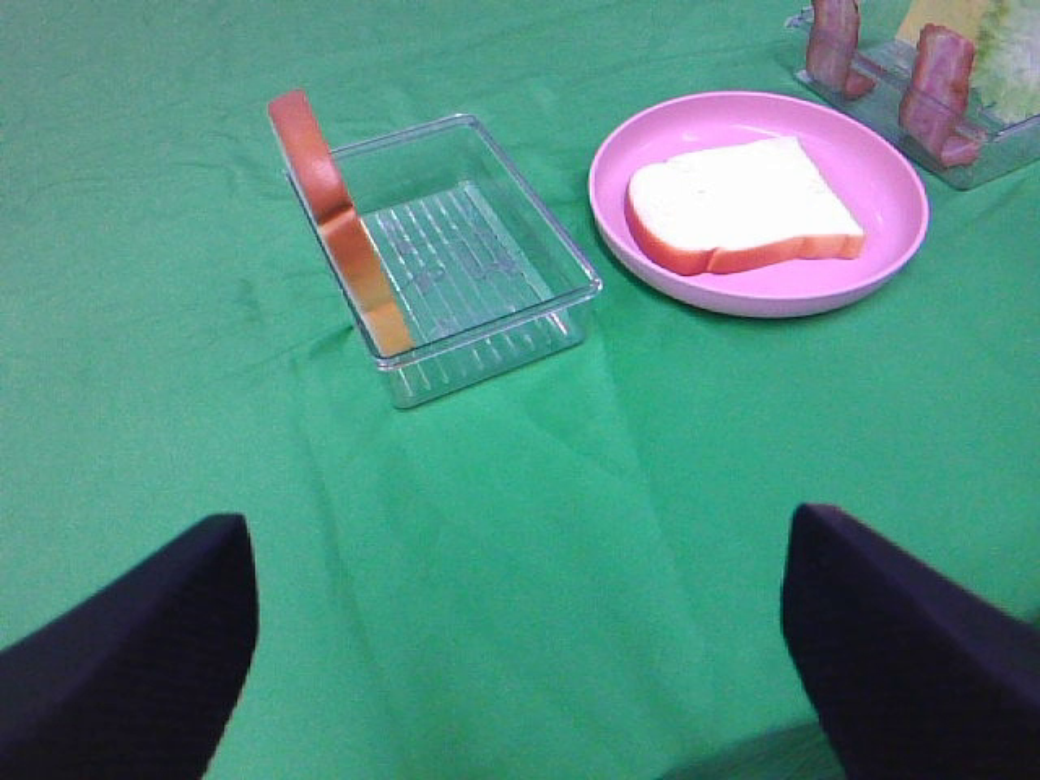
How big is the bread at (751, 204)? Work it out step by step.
Actual span ≈ 13.3 cm
Edges: (628, 220), (834, 194)
Span in pixels = √((834 − 628)² + (220 − 194)²) = 208 px
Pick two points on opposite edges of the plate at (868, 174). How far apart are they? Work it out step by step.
Actual span ≈ 20.6 cm
Edges: (592, 203), (927, 203)
Span in pixels = 927 − 592 = 335 px
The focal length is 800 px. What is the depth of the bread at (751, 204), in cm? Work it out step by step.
Distance = focal length × actual span ÷ span in pixels = 800 × 13.3 ÷ 208 = 51.2 cm
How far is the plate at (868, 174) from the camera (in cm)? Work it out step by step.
Distance = focal length × actual span ÷ span in pixels = 800 × 20.6 ÷ 335 = 49.2 cm
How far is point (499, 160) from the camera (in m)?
0.517
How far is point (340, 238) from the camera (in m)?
0.397
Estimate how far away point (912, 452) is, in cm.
42.0
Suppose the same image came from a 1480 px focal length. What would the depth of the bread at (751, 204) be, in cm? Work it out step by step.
Distance = focal length × actual span ÷ span in pixels = 1480 × 13.3 ÷ 208 = 94.6 cm
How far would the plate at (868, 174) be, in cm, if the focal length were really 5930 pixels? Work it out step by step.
Distance = focal length × actual span ÷ span in pixels = 5930 × 20.6 ÷ 335 = 364.7 cm
